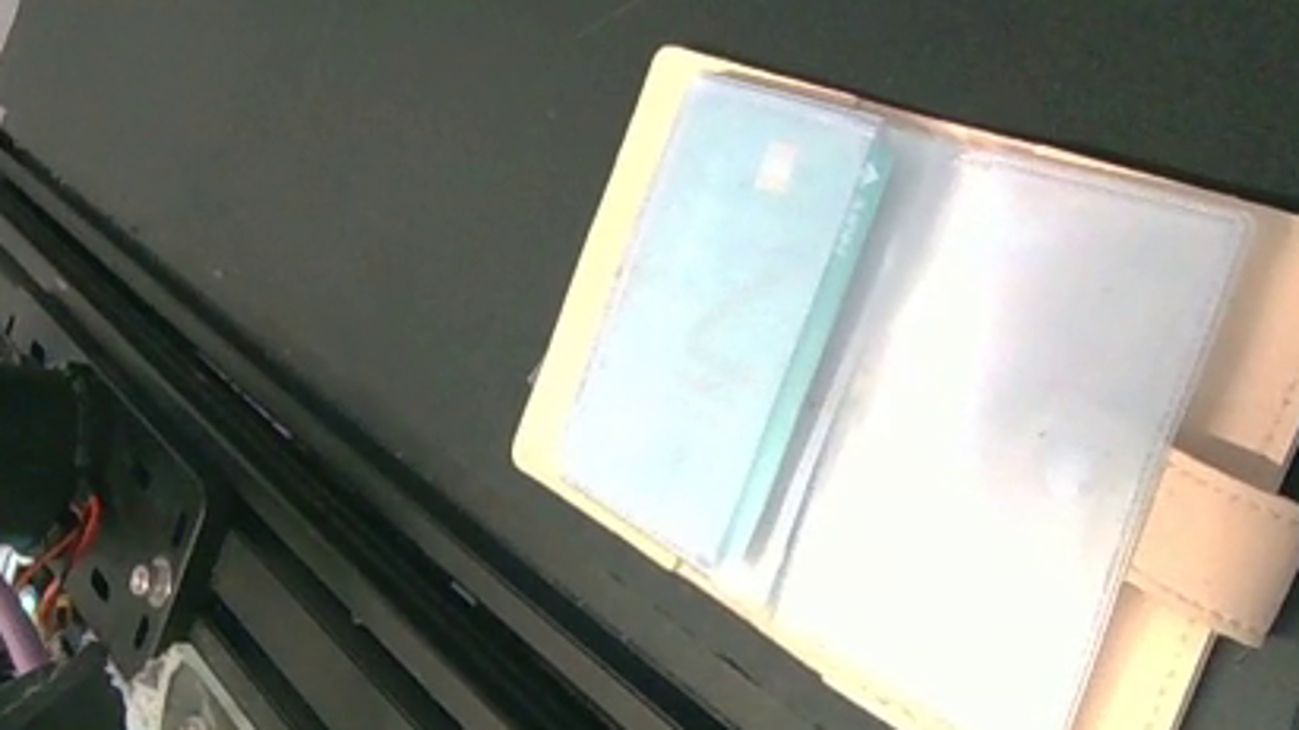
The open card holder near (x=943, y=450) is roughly 4.0 in across.
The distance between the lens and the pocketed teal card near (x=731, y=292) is 10.0 in.
